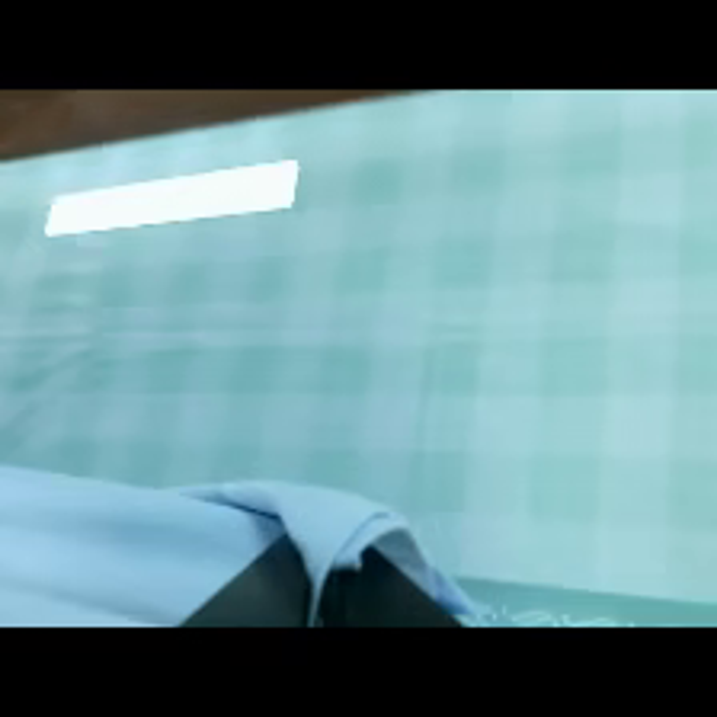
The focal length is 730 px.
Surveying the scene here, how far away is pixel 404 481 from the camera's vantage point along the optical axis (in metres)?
0.492

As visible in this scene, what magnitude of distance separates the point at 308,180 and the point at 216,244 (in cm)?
9.5

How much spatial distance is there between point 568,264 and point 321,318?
181mm

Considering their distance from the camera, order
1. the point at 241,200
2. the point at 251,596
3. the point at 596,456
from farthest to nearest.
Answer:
the point at 241,200
the point at 596,456
the point at 251,596

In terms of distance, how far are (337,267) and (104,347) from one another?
0.726ft

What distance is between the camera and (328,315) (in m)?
0.562

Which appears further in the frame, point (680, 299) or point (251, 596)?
point (680, 299)

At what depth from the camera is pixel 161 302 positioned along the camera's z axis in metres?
0.632

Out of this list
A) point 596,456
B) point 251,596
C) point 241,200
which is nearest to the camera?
point 251,596

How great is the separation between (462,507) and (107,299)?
0.373m

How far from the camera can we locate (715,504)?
0.415 metres

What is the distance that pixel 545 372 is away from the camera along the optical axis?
1.574ft

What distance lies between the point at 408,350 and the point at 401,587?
38.8 centimetres

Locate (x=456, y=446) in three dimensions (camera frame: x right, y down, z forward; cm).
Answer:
(9.6, 3.2, 48.6)

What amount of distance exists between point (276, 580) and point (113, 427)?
48.5cm

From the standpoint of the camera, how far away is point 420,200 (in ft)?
1.837

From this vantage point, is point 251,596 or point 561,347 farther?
point 561,347

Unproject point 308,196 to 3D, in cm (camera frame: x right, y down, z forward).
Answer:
(-0.2, -16.6, 60.4)

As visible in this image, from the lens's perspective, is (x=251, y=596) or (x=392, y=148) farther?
(x=392, y=148)

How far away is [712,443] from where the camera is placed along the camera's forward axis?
1.399 ft

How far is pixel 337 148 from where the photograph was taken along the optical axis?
60.5cm

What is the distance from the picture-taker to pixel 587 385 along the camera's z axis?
0.466 meters

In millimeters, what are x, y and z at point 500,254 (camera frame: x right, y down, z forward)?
(134, -102, 520)
